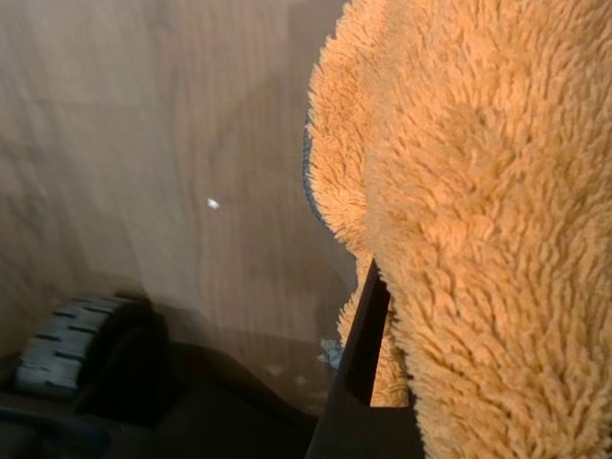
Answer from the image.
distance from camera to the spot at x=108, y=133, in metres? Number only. 0.525
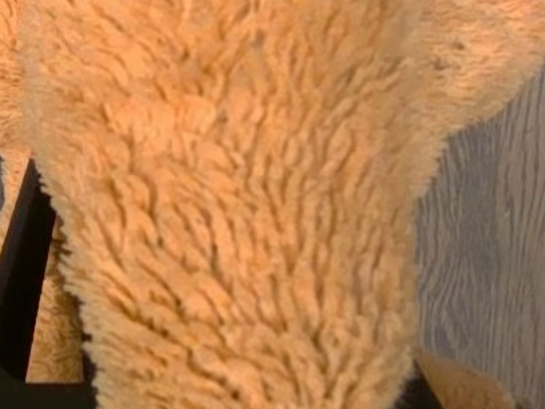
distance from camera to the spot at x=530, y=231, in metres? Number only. 0.572
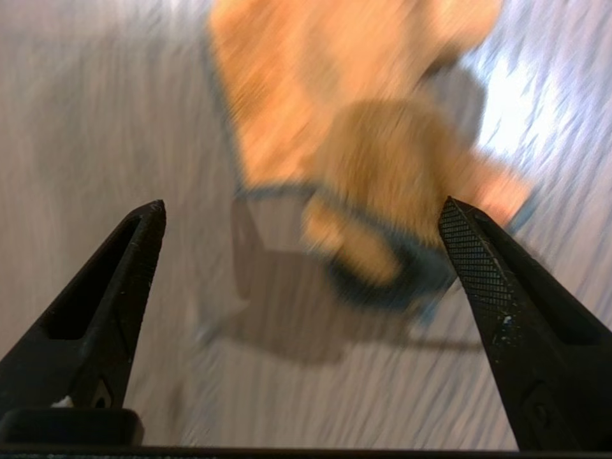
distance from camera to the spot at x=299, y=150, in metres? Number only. 0.201
